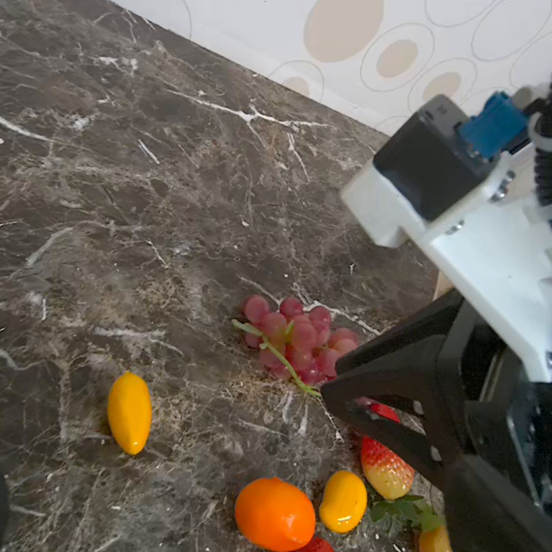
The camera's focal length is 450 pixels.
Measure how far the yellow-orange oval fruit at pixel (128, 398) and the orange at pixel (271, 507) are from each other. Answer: Roughly 9.5 cm.
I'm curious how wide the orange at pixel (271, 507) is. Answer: Roughly 4.4 cm.
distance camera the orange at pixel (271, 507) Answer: Roughly 24.4 cm.
